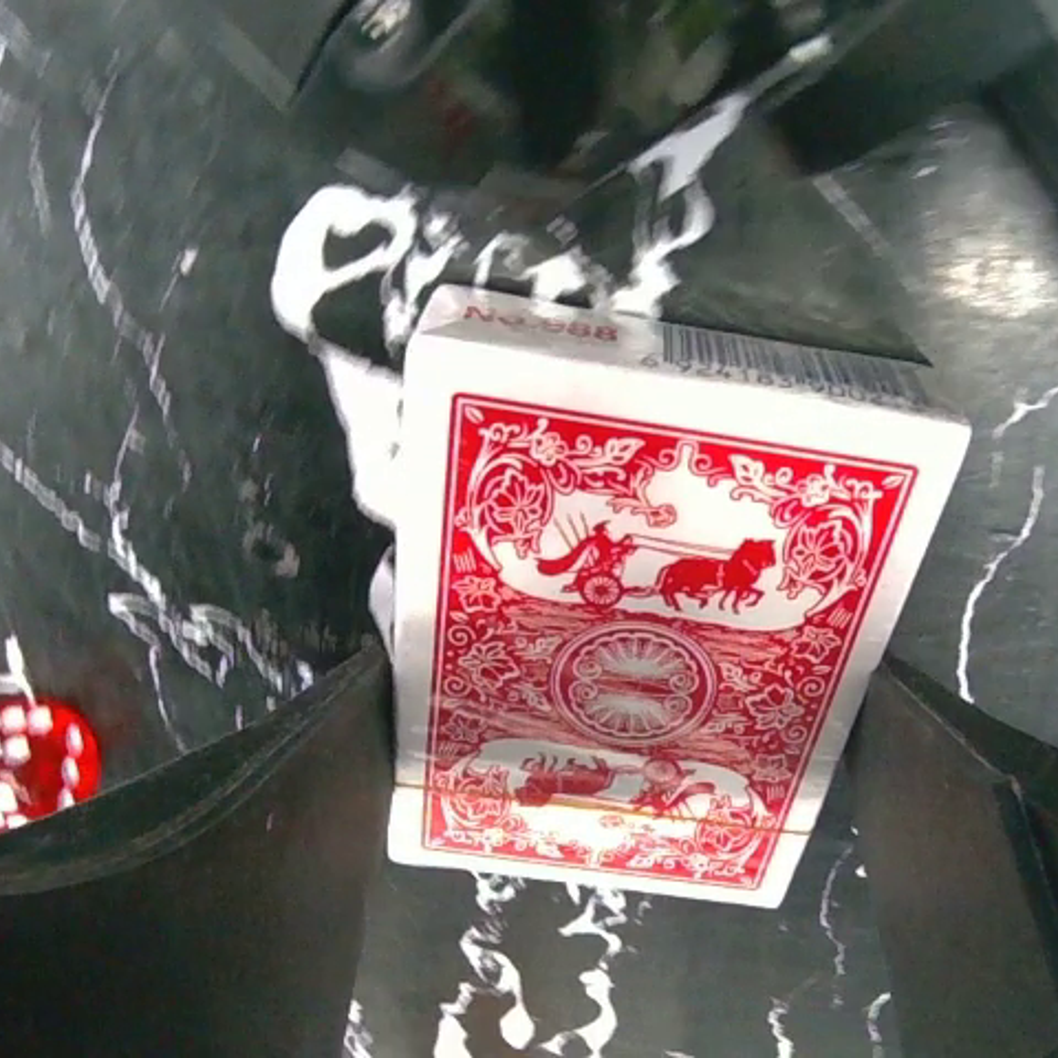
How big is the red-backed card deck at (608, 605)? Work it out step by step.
Physical size ≈ 6.3 cm
Endpoints: (397, 569), (881, 652)
Apparent size = √((881 − 397)² + (652 − 569)²) = 491 px
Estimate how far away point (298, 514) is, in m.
0.141
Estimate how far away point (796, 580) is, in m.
0.119
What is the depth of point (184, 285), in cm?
12.2
